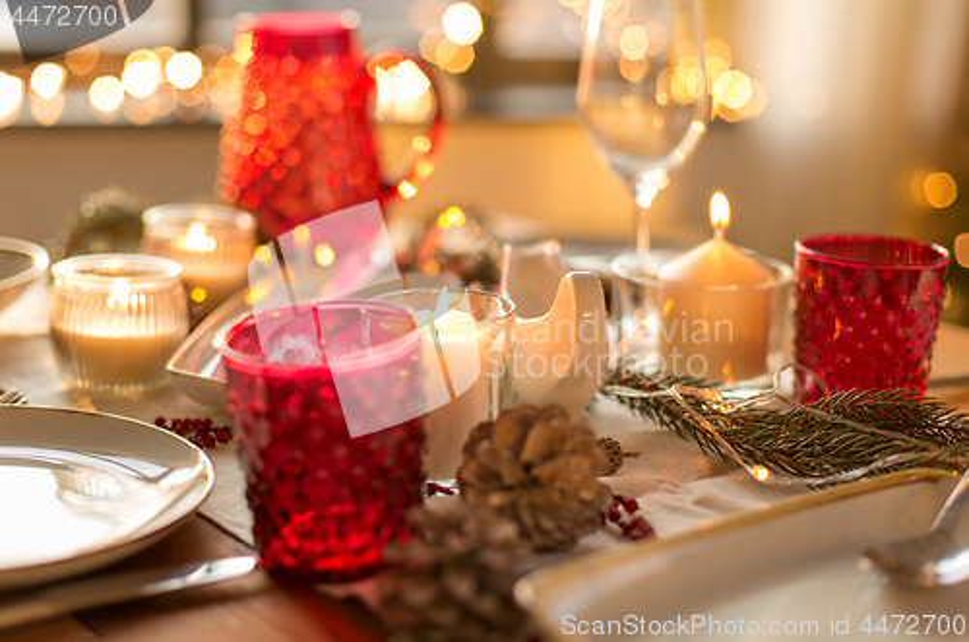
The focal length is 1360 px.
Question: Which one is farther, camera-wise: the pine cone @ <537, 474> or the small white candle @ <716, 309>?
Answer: the small white candle

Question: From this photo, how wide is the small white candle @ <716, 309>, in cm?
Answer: 6.4 cm

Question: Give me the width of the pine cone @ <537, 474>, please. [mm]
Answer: 65 mm

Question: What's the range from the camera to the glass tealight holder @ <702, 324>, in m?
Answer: 0.767 m

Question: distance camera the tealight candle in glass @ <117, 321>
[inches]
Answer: 29.4 in

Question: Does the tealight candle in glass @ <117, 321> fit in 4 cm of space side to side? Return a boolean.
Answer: false

